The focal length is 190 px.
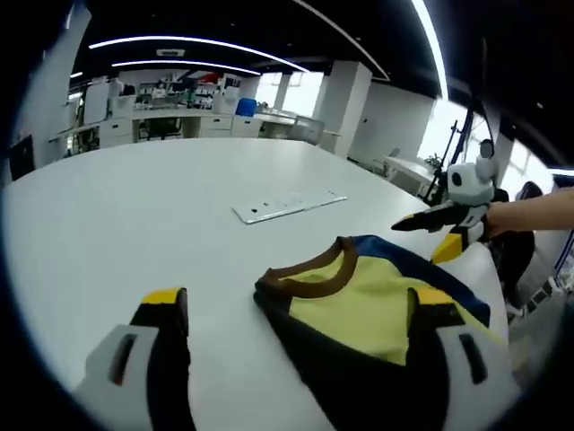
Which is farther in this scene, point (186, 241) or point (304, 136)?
point (304, 136)

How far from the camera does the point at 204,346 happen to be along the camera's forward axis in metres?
0.118

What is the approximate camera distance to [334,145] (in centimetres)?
396.4

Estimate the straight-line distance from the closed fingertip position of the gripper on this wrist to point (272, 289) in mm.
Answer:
65

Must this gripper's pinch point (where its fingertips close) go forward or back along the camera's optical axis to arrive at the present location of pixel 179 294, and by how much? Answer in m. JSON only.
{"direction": "back", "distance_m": 0.044}

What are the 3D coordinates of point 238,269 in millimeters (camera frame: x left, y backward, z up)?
(67, -208, -70)

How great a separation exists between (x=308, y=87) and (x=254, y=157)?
5.650 meters

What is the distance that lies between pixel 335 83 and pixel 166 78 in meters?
5.158

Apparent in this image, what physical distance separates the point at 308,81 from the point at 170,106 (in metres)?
4.205

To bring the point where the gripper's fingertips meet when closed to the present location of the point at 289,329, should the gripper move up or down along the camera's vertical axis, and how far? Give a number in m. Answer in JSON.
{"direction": "down", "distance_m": 0.050}

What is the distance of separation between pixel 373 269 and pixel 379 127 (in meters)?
5.168

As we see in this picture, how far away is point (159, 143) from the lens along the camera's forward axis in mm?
546

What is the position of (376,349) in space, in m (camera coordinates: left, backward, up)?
(-0.077, -0.131, -0.133)

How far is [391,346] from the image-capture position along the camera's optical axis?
131mm

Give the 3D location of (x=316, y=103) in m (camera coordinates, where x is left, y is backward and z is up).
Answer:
(-0.592, -4.711, 3.007)

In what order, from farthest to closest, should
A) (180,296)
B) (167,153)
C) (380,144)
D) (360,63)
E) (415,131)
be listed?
(380,144)
(415,131)
(360,63)
(167,153)
(180,296)

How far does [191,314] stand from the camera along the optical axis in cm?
14.0

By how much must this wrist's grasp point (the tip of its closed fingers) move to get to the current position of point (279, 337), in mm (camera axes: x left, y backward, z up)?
(12, -19, -65)

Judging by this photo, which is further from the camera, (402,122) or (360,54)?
(402,122)

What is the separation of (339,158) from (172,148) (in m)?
0.783

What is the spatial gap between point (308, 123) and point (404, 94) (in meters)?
3.380

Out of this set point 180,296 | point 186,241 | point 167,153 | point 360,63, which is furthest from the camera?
point 360,63

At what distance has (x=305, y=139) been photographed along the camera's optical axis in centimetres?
264.3

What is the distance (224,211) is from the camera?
302 millimetres

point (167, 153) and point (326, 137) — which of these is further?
point (326, 137)

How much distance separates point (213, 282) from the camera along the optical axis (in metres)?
0.182

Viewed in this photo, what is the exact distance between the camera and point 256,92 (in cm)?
622.0
